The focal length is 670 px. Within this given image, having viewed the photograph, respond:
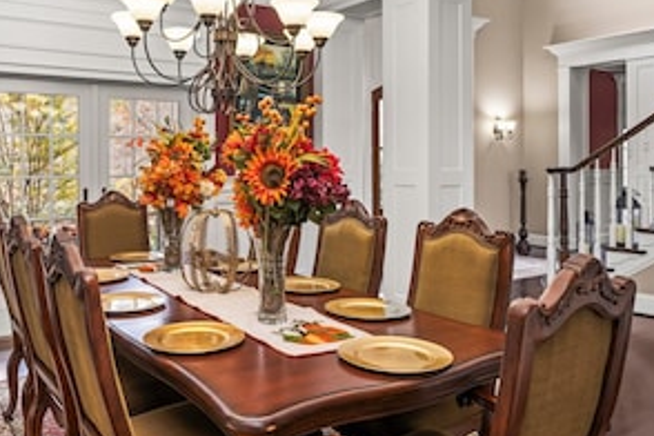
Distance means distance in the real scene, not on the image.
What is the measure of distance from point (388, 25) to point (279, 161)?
3199 millimetres

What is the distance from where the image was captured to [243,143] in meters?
2.07

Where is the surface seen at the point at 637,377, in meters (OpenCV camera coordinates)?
(1.72, 0.87, 4.06)

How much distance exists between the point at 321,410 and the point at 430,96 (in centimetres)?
335

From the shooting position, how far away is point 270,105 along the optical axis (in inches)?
80.4

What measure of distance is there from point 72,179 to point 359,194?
2409 millimetres

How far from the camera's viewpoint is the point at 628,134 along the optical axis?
5.38 m

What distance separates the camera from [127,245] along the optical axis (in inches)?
150

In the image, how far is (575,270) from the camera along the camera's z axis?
4.49 feet

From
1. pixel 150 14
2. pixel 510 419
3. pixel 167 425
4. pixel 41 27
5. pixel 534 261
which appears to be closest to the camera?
pixel 510 419

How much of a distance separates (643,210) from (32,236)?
4.96 metres

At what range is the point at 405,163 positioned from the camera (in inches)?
190

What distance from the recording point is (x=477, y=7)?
27.3 feet

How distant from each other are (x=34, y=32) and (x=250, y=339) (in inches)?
128

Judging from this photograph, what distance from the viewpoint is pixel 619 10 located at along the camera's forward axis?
7626 millimetres

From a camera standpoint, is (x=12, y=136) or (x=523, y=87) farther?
(x=523, y=87)

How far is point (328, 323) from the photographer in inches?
88.1

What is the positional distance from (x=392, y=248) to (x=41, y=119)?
8.83 ft

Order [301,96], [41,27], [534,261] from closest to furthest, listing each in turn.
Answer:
[41,27]
[301,96]
[534,261]

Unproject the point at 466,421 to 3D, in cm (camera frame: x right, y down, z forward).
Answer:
(46, 68, 241)

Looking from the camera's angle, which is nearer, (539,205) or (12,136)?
(12,136)

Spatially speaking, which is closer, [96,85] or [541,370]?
[541,370]

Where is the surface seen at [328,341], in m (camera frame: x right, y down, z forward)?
(-0.01, 0.36, 2.03)
